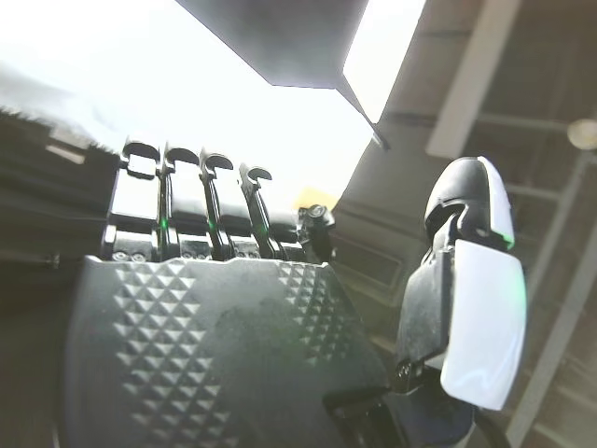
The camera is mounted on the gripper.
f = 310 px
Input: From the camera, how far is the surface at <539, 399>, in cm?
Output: Close to 188.3 centimeters.
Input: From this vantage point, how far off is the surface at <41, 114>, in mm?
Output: About 330 millimeters.
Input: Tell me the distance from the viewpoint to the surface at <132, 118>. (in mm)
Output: Approximately 402 millimeters.
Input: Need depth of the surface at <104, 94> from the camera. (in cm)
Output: That's 36.9 centimeters.
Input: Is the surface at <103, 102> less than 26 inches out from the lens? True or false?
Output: True.
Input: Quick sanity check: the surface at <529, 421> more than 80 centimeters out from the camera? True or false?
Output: True.
